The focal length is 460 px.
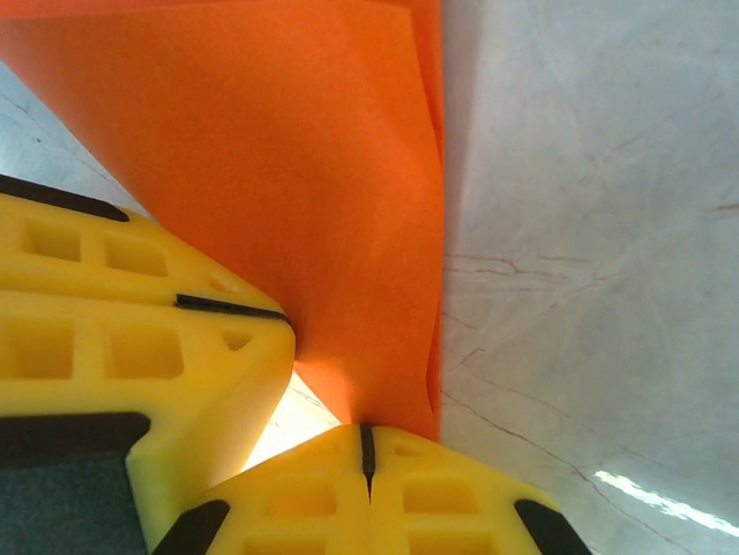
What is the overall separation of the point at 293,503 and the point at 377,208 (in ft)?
0.154

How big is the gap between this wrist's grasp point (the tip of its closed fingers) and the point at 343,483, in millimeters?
27

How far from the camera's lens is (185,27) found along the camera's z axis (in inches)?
2.64

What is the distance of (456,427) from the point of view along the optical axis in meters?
0.080

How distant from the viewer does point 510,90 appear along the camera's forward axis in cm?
5.2

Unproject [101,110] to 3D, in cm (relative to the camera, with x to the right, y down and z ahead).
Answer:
(-4.8, -3.1, 8.2)

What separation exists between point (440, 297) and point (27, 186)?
0.071 meters

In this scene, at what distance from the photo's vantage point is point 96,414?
0.162 feet

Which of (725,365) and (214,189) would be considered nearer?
(725,365)

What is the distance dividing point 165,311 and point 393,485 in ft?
0.139

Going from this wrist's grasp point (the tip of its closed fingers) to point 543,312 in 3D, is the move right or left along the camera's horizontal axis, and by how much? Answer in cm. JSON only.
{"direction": "right", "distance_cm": 2.3}

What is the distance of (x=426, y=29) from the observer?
0.174 ft

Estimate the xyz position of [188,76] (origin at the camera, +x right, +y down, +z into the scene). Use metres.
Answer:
(-0.027, -0.032, 0.071)

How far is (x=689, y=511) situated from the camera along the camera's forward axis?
0.066 meters

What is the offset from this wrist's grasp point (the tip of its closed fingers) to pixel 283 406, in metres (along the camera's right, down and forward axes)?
(-0.020, -0.006, 0.010)

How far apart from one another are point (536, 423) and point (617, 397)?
0.013m

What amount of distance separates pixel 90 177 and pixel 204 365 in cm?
6.2

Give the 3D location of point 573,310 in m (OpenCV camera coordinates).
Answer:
(0.028, 0.004, 0.061)

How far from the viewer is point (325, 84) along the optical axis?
61 millimetres

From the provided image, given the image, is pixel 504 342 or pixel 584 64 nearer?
pixel 584 64

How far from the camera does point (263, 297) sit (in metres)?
0.084

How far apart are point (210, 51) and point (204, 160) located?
0.017 m

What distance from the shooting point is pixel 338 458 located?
2.96 inches

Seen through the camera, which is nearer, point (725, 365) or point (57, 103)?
point (725, 365)
